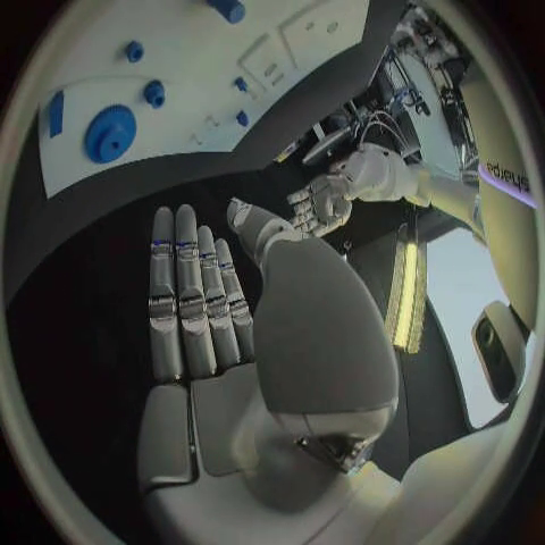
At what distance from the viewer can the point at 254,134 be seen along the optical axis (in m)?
0.357

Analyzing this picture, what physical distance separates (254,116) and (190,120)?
16.4cm

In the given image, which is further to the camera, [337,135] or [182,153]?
[337,135]

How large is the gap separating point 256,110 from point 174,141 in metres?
0.178

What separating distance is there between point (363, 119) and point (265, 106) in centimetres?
122.4

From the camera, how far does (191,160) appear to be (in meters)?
0.276

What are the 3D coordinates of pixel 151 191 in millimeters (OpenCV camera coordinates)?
(-248, -137, 252)

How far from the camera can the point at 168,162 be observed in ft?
0.735

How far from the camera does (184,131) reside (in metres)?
0.178

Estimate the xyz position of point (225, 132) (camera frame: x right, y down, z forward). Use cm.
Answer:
(-8.8, -23.1, 25.9)

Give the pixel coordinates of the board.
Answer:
[193,51]

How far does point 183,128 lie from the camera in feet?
0.566

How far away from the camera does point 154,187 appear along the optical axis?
25.3 cm

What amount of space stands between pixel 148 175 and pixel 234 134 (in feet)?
0.647

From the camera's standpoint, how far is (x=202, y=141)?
23.6 centimetres

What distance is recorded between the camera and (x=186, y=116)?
0.156 meters
